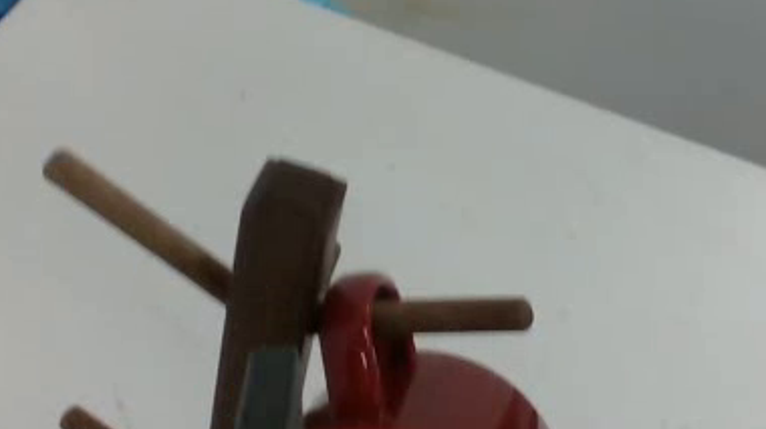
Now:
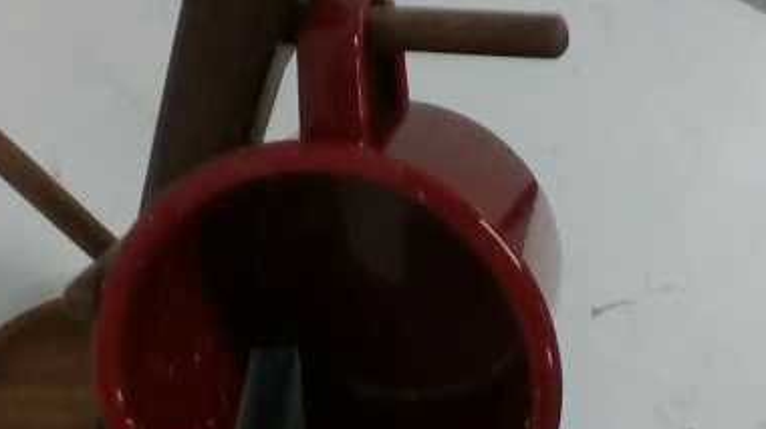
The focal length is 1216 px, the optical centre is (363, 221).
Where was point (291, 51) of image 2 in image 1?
[316, 338]
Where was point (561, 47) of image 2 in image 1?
[528, 321]
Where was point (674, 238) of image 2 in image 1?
[681, 384]
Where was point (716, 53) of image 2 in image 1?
[697, 202]
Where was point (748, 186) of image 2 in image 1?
[744, 324]
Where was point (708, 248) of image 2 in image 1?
[714, 389]
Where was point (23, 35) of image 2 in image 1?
[75, 281]
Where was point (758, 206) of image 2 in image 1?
[756, 342]
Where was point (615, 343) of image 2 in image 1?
out of view
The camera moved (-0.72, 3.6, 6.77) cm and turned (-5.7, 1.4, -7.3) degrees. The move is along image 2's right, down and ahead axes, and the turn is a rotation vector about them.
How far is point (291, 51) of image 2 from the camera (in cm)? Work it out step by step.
In image 1: (316, 338)
Lens distortion: small
Corrected for the turn = (316, 338) rotated by (5.7, -1.4, 7.3) degrees = (280, 208)
Parallax in y = 208 − 51 = 157 px
Pixels from centre = 208 − 221 = -13 px
Depth = (focal length × move down − pixels from centre × move ahead) ÷ parallax = (1216 × 3.6 − (-13) × 6.77) ÷ 157 = (4377.6 − (-88.01)) ÷ 157 = 4465.61 ÷ 157 = 28.4 cm
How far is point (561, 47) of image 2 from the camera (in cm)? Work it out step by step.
In image 1: (528, 321)
Lens distortion: small
Corrected for the turn = (528, 321) rotated by (5.7, -1.4, 7.3) degrees = (491, 218)
Parallax in y = 218 − 47 = 171 px
Pixels from centre = 218 − 221 = -3 px
Depth = (focal length × move down − pixels from centre × move ahead) ÷ parallax = (1216 × 3.6 − (-3) × 6.77) ÷ 171 = (4377.6 − (-20.31)) ÷ 171 = 4397.91 ÷ 171 = 25.7 cm
